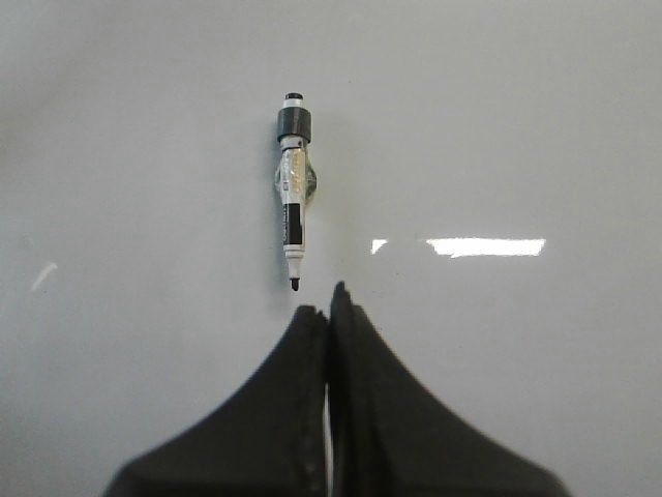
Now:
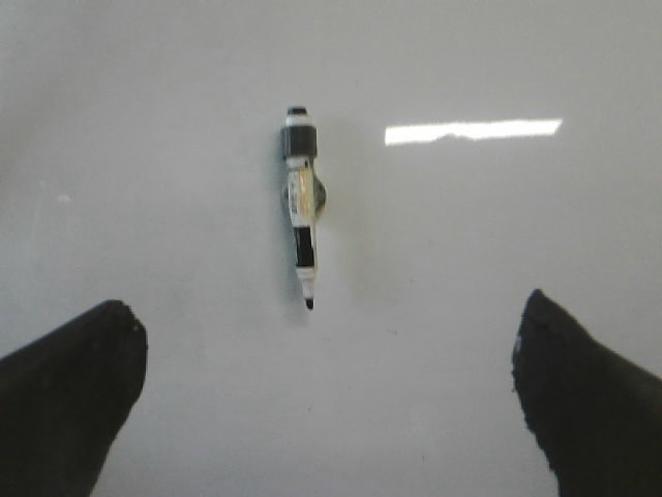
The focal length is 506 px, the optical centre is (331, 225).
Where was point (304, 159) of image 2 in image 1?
[298, 140]
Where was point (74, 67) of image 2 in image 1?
[89, 60]
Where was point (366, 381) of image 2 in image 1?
hidden
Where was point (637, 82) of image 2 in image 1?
[605, 94]
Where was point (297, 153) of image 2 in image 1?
[291, 133]
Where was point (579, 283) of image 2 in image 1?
[565, 279]
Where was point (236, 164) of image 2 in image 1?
[232, 152]
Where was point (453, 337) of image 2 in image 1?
[440, 332]
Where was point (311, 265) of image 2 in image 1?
[299, 243]
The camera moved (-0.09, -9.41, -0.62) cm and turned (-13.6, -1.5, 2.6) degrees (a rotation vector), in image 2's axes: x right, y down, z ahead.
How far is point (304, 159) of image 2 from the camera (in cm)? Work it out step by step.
In image 1: (298, 140)
Lens distortion: small
With the camera's turn undone = (298, 140) rotated by (13.6, 1.5, -2.6) degrees = (302, 11)
Shift in y = 11 - 159 = -148 px
Pixels from centre = 11 - 225 = -214 px
Depth = (focal length × move down - pixels from centre × move ahead) / shift = (506 × (-9.41) - (-214) × (-0.62)) / (-148) = (-4761.46 - 132.68) / (-148) = -4894.14 / (-148) = 33.1 cm
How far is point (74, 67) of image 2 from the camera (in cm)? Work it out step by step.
In image 1: (89, 60)
Lens distortion: small
With the camera's turn undone = (89, 60) rotated by (13.6, 1.5, -2.6) degrees = (68, -71)
Shift in y = -71 - 67 = -138 px
Pixels from centre = -71 - 225 = -296 px
Depth = (focal length × move down - pixels from centre × move ahead) / shift = (506 × (-9.41) - (-296) × (-0.62)) / (-138) = (-4761.46 - 183.52) / (-138) = -4944.98 / (-138) = 35.8 cm
